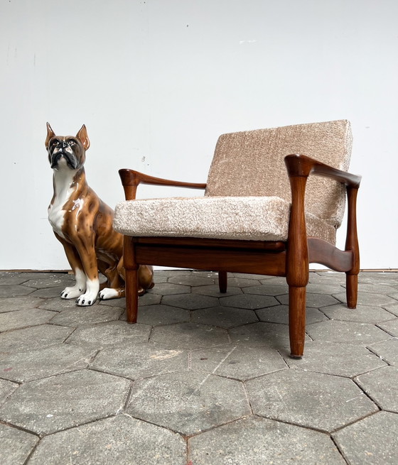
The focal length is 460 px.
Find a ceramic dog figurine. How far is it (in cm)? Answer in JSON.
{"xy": [85, 225], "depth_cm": 175.5}
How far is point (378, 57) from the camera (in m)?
2.492
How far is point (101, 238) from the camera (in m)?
1.816
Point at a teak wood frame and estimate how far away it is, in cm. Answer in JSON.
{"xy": [253, 250], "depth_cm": 127.1}
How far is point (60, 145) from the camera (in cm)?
173.8
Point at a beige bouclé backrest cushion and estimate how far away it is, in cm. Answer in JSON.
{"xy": [270, 171], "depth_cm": 181.2}
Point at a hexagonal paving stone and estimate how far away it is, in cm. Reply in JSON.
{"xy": [308, 400], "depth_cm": 107.8}
